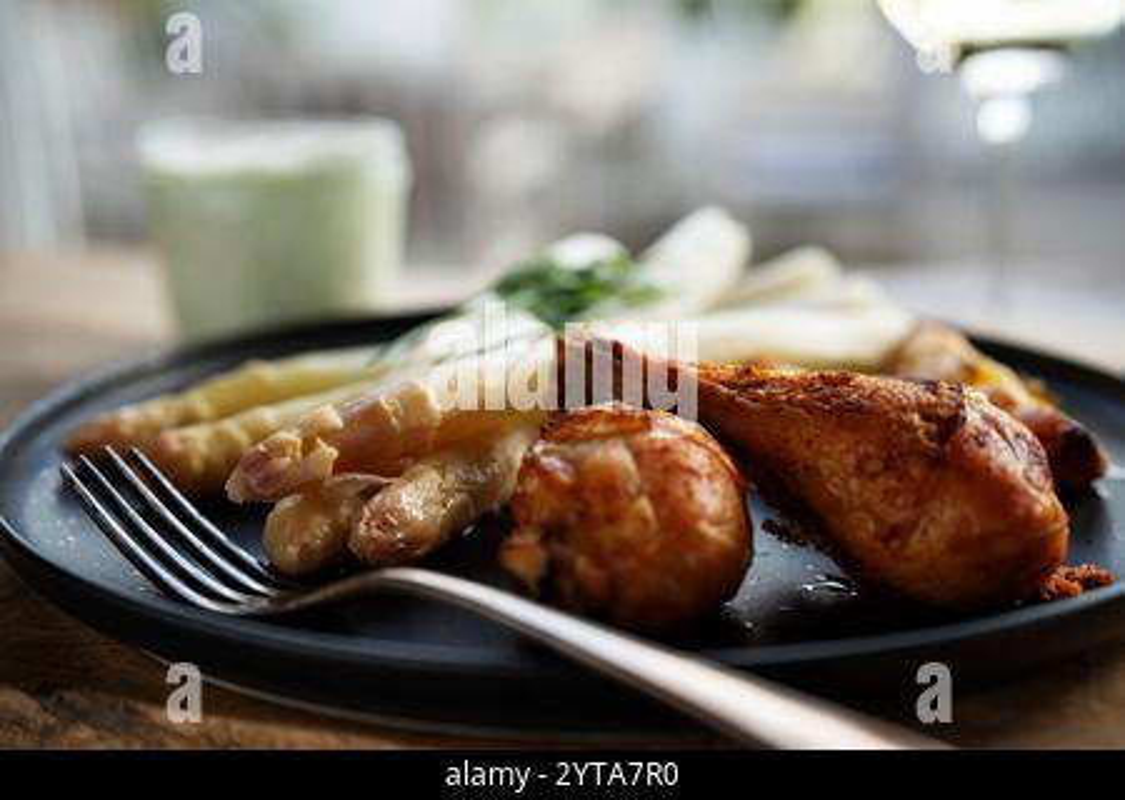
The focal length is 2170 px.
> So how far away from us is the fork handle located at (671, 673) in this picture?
37.1 centimetres
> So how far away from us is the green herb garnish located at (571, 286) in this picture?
58.0 centimetres
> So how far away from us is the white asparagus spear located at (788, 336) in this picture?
55.6 centimetres
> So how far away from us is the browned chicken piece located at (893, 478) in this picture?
41.0 centimetres
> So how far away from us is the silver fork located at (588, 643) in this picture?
37.7 centimetres
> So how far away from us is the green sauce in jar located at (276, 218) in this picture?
67.2 centimetres
